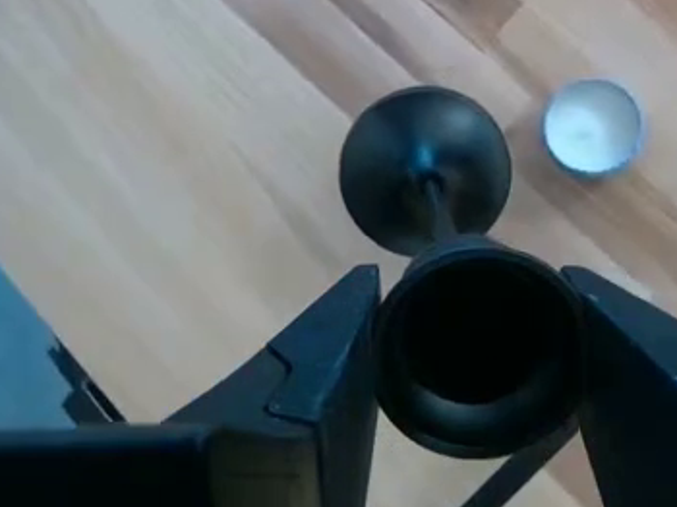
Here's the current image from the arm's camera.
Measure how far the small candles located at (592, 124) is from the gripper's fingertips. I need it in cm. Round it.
Straight-line range from the fingertips to the small candles located at (592, 124): 30 centimetres.
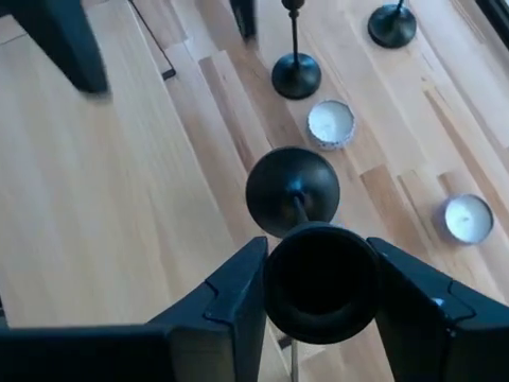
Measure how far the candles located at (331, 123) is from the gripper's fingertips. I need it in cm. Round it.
Straight-line range from the fingertips to the candles located at (331, 123): 35 centimetres.
